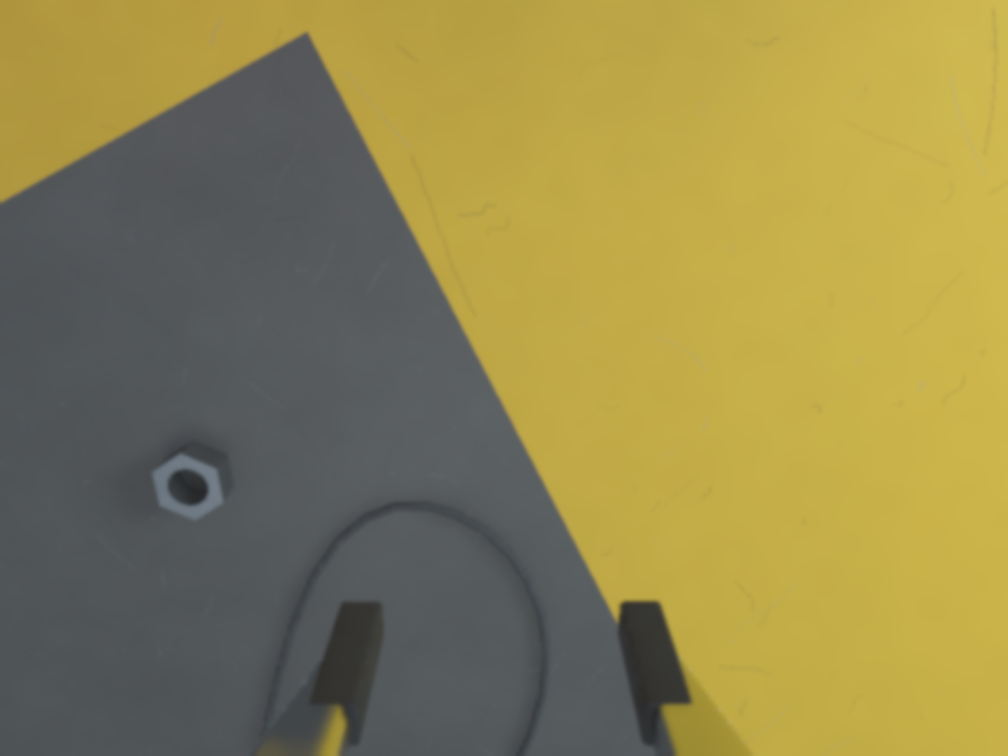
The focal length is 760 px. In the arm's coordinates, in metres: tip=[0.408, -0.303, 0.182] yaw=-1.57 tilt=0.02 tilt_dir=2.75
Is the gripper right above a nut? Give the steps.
Nut: pixel (188, 495)
Going straight down, the gripper lands at: (503, 366)
Gap right in the picture ~ -0.129 m
Gap up in the picture ~ -0.054 m
Picture right, in the arm's axes = (cos(yaw), sin(yaw)) = (cos(-1.57), sin(-1.57)) = (0.001, -1.000)
Picture up, in the arm's axes = (-sin(yaw), cos(yaw)) = (1.000, 0.001)
Move = gap right * picture right + gap up * picture up = -0.129 * (0.001, -1.000) + (-0.054) * (1.000, 0.001) = (-0.054, 0.129) m
New position = tip + move = (0.408, -0.303) + (-0.054, 0.129) = (0.354, -0.174) m
Length of the move = sqrt((-0.054)**2 + 0.129**2) = 0.140 m
Lined up (within 0.02 m)? 0.140 >= 0.02, so no
